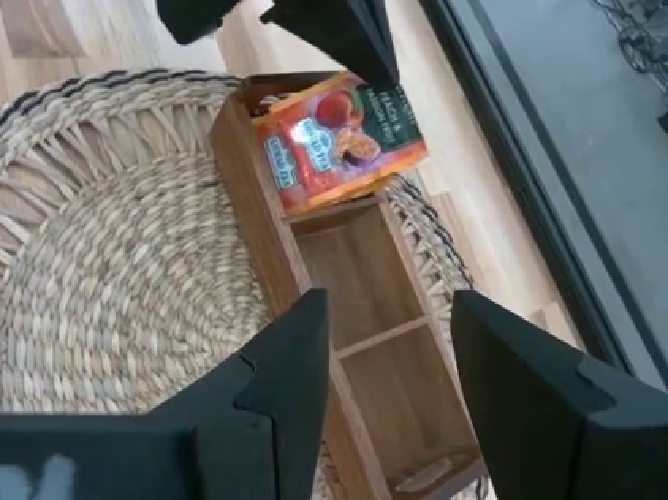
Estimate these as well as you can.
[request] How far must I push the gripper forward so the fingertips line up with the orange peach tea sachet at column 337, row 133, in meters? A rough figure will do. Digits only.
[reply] 0.21
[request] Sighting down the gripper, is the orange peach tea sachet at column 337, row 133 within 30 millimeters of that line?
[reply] Yep.
